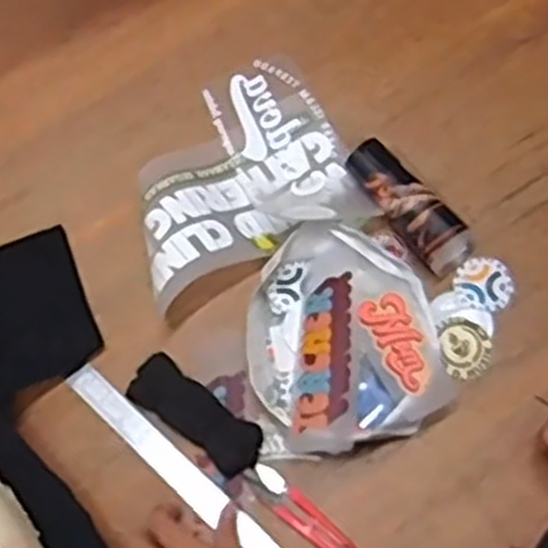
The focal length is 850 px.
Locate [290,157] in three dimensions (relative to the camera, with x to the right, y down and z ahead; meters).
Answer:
(0.017, -0.118, 0.866)

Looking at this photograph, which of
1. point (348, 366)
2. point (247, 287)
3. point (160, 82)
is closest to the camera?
point (348, 366)

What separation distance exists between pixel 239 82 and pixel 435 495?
458 millimetres

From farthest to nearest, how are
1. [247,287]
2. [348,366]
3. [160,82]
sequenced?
[160,82] > [247,287] > [348,366]

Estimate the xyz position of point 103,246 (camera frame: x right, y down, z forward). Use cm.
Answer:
(-16.7, -2.8, 85.1)

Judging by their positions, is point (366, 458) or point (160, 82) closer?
point (366, 458)

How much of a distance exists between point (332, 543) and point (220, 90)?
1.521ft

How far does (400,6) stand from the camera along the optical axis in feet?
3.006

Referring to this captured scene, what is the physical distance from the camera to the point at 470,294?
2.635 feet

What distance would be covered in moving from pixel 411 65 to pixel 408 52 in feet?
0.055

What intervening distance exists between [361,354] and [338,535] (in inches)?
6.18

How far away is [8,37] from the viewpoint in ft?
3.109

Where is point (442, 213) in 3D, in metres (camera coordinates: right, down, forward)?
(0.158, -0.057, 0.789)

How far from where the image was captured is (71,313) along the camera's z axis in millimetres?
823

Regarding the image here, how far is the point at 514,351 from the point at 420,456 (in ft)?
0.434

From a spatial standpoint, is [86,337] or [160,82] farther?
[160,82]

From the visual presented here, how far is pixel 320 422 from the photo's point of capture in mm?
726

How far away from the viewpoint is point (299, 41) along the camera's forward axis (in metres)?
0.911

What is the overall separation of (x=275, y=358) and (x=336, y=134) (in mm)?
245

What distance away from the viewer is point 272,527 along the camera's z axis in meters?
0.742

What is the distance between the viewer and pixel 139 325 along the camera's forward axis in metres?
0.822

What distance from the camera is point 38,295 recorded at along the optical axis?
2.701 feet

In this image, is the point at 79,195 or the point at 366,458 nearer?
the point at 366,458
